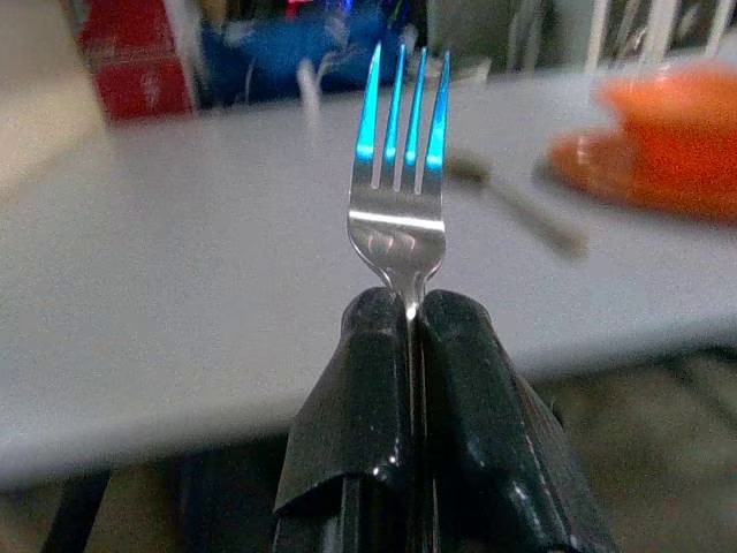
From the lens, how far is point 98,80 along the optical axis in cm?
78.6

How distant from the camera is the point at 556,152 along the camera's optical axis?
424mm

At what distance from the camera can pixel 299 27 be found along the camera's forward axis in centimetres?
81.8

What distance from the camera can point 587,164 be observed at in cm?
39.9

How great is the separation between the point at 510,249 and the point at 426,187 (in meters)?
0.200

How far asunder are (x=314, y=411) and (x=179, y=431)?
0.158 metres

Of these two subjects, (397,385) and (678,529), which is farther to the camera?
(678,529)

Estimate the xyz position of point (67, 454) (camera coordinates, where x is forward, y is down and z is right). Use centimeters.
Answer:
(19.2, 7.4, -12.7)

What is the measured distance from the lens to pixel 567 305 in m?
0.254

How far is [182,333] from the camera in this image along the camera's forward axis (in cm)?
25.8

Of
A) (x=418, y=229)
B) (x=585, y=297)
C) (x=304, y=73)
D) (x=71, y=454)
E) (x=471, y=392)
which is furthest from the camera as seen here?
(x=304, y=73)

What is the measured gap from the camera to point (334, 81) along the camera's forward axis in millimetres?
821

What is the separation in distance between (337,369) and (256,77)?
0.833 metres

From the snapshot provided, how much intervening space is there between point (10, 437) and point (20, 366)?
54mm

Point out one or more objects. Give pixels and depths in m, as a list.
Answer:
- silver fork (407, 173): 0.131 m

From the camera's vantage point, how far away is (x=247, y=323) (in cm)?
26.2

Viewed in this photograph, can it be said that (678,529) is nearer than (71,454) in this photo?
No

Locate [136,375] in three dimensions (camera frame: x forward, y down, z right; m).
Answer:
(0.230, 0.049, -0.118)
